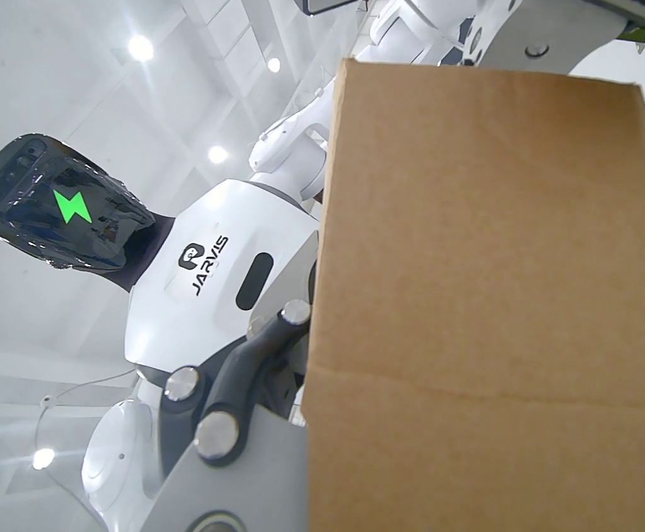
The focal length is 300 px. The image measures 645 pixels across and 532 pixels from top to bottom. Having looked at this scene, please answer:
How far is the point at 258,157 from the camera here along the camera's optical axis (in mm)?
490

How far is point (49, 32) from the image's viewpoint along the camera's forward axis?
284.5 cm

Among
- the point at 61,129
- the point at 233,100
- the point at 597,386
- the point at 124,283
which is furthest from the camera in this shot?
the point at 233,100

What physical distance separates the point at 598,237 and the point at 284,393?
0.257 feet

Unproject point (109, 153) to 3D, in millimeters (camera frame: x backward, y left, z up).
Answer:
(-3630, 2632, 1375)

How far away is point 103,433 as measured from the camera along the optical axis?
0.38 metres

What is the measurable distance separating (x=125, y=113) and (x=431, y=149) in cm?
469.8

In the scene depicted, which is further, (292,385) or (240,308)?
(240,308)

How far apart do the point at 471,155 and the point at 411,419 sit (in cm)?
5.6

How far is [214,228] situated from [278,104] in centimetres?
548.2

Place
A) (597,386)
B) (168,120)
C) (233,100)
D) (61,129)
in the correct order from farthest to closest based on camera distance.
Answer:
(233,100)
(168,120)
(61,129)
(597,386)

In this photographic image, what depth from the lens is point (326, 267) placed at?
0.205 feet

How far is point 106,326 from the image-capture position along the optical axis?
13.750ft

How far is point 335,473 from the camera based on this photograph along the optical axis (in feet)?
0.18

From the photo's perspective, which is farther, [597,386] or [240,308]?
[240,308]

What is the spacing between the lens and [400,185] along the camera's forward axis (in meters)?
0.07

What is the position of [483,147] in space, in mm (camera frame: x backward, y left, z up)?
(-64, -37, 27)

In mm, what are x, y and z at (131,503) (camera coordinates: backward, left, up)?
(-340, 202, -252)

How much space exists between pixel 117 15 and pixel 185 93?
1.11 meters

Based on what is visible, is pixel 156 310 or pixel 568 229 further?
pixel 156 310

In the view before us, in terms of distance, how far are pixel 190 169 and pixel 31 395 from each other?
3211 mm

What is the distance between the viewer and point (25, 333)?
3.62 meters

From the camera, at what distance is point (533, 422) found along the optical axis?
0.05m
